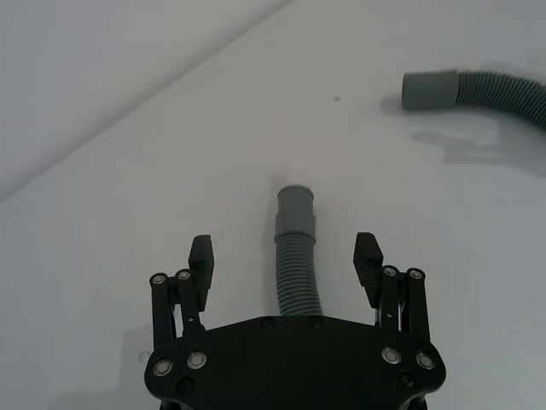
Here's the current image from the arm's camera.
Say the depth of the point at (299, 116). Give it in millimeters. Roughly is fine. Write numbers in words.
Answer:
Three hundred thirty-six millimetres
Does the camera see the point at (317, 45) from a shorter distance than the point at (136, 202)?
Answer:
No
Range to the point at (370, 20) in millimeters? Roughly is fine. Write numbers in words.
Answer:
Four hundred thirty-nine millimetres
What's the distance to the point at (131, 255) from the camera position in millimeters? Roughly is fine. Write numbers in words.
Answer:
Two hundred fifty-nine millimetres
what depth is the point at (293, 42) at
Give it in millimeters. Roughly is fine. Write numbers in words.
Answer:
Four hundred eighteen millimetres
